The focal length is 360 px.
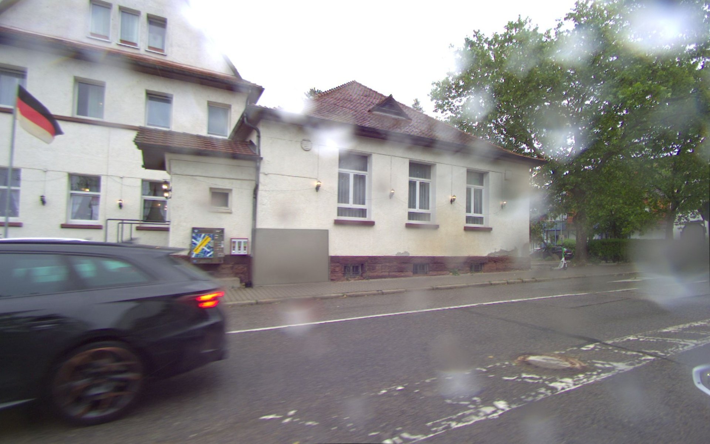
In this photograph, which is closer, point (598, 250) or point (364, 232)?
point (364, 232)

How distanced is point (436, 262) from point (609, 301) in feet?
23.3

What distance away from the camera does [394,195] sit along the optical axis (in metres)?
14.0

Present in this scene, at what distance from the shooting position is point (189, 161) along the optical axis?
11.0 metres

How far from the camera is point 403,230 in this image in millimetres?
14169

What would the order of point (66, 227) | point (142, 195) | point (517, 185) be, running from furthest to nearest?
point (517, 185), point (142, 195), point (66, 227)

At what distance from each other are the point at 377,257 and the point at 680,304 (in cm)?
841

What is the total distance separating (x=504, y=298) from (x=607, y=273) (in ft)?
29.4

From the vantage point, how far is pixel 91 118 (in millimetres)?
13973

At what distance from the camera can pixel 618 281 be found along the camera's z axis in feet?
40.3

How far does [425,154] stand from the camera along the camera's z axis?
14690mm

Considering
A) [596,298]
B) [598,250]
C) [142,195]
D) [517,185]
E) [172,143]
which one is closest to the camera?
[596,298]

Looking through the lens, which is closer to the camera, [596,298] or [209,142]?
[596,298]

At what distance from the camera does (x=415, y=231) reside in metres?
14.4

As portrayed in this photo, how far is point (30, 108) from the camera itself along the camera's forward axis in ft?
32.0

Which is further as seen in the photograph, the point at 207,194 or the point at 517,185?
the point at 517,185

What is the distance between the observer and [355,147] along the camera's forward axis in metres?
13.2

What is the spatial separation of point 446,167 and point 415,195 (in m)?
1.83

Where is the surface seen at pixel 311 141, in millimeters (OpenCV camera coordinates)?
(-1591, -2749, 12464)

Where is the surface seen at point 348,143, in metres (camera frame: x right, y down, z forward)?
(-0.33, -2.81, 13.09)

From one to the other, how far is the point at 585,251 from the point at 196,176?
19828mm

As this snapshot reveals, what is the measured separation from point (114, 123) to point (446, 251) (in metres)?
13.9

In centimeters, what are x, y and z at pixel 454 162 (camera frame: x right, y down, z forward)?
(409, -252, 1538)
